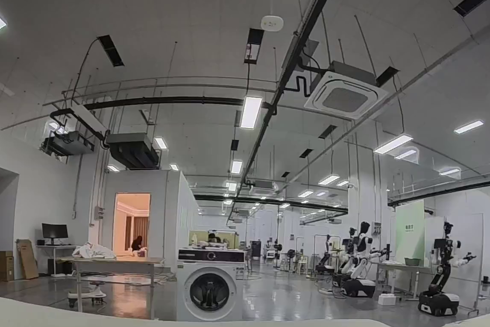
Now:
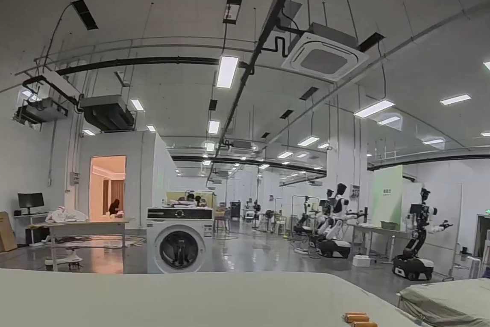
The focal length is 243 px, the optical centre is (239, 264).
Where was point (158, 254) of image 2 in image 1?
[188, 295]
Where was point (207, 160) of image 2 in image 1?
[228, 200]
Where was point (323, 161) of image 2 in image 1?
[343, 198]
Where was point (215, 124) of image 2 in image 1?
[237, 164]
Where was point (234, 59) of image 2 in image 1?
[258, 99]
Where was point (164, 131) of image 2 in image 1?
[187, 170]
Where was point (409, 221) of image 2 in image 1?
[433, 256]
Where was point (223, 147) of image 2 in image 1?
[245, 186]
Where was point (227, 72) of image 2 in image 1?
[251, 112]
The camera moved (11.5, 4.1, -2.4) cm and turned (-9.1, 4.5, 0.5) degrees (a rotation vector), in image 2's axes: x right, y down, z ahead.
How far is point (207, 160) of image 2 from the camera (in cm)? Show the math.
Same point in image 1: (228, 200)
Lens distortion: too large to triangulate
Estimated depth: about 757.0 cm
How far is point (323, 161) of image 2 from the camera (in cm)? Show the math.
Same point in image 1: (343, 198)
Lens distortion: too large to triangulate
Estimated depth: about 822.5 cm
